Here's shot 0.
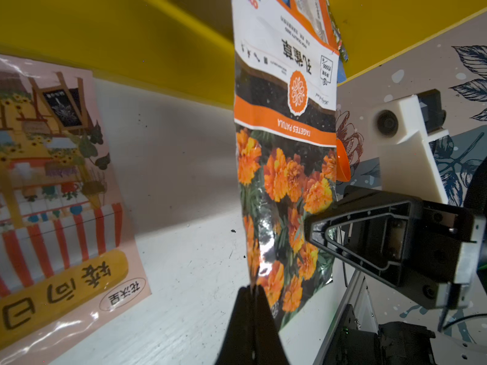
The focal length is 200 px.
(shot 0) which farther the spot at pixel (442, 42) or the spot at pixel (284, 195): spot at pixel (442, 42)
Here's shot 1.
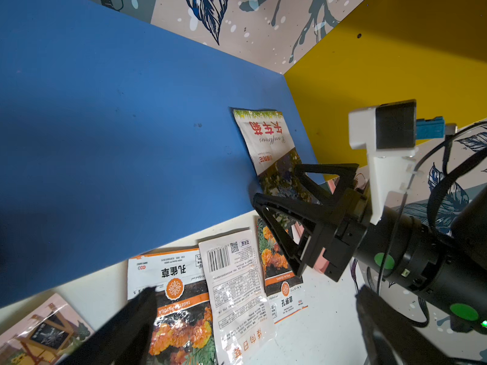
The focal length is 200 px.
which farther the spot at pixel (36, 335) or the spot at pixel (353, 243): spot at pixel (36, 335)
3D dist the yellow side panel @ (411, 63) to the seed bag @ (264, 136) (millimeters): 202
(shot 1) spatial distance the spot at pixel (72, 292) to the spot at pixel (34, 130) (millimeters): 173
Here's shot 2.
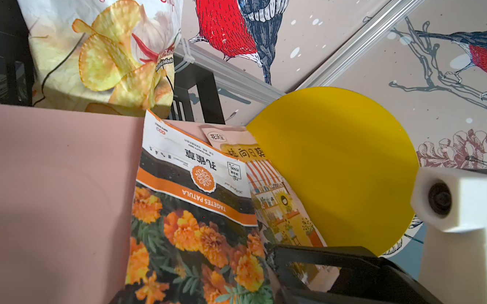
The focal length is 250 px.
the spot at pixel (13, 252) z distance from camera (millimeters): 81
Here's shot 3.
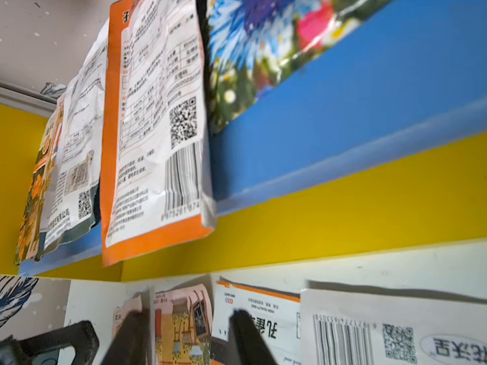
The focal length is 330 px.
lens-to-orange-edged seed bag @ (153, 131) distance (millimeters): 139
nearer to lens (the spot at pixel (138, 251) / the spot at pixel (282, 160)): spot at pixel (282, 160)
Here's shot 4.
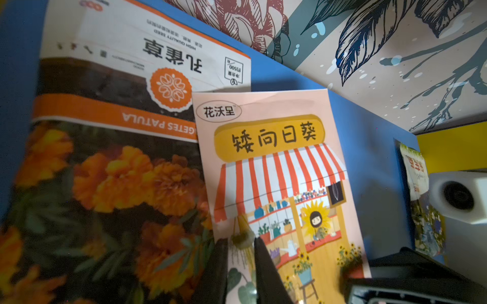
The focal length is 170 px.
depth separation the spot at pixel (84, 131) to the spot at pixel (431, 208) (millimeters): 195
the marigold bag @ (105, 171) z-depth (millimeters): 75
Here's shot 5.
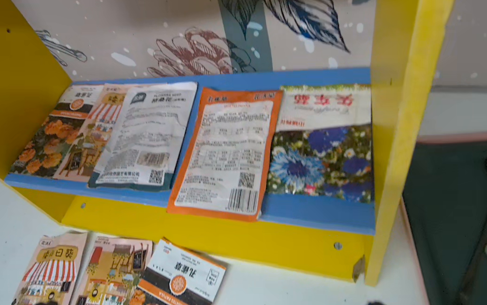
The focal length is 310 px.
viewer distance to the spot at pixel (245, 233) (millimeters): 455
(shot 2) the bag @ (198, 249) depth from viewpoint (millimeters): 148
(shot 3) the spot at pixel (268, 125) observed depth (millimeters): 94
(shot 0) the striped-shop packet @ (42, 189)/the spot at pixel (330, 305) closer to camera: striped-shop packet @ (42, 189)
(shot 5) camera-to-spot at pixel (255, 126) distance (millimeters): 372
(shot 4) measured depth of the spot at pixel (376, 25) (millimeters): 299
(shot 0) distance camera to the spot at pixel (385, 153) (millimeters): 181
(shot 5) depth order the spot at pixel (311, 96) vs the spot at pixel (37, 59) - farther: spot at pixel (37, 59)
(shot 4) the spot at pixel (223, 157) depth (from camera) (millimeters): 104
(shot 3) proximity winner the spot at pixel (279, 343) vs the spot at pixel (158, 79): spot at pixel (158, 79)
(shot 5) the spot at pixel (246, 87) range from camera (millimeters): 427
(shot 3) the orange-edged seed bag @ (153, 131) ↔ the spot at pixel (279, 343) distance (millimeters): 185
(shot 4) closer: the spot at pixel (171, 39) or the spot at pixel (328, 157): spot at pixel (171, 39)
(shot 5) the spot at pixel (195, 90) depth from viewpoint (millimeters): 441
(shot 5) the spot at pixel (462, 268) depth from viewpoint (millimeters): 390
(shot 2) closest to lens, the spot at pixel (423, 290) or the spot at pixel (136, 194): spot at pixel (136, 194)
